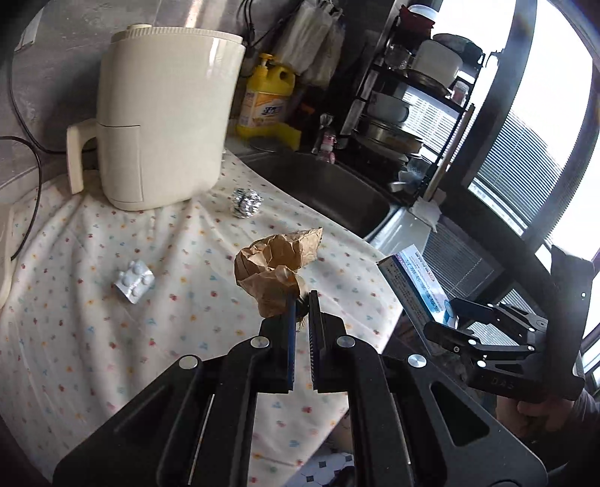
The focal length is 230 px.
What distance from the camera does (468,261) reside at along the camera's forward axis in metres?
0.724

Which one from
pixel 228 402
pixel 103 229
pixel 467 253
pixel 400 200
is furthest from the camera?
pixel 467 253

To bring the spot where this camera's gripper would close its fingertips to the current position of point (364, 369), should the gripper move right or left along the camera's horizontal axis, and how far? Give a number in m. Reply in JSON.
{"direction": "right", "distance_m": 0.019}

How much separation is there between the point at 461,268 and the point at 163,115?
1.008m

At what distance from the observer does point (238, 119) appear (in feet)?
1.783

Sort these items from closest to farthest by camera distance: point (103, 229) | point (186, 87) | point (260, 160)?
point (186, 87)
point (103, 229)
point (260, 160)

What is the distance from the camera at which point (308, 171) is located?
641 millimetres

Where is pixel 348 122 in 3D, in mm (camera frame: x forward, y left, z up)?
(674, -162, 384)

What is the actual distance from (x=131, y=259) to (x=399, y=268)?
28.9cm

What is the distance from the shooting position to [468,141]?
55.6 centimetres

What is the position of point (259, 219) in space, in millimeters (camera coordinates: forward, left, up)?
(339, 60, 30)

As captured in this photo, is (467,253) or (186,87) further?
(467,253)

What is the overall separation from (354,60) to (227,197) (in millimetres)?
603

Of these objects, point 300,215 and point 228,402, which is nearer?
point 228,402

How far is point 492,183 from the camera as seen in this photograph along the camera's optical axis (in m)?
0.563

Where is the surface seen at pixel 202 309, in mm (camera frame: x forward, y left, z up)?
(214, 99, -71)

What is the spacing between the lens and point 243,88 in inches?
19.57

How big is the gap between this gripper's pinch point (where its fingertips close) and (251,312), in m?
0.119

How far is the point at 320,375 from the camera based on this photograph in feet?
0.208

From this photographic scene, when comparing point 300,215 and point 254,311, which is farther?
point 300,215

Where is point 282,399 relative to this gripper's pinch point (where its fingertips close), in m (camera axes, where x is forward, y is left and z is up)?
(0.042, 0.015, -0.109)

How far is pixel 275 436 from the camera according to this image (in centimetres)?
14.3

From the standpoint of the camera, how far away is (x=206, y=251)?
26.9 centimetres

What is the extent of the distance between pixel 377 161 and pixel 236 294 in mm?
543

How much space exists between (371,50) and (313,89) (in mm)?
235

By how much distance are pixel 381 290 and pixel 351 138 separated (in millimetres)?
508

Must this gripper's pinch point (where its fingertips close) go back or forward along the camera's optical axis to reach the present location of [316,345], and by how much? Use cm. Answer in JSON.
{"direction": "back", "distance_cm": 5.6}
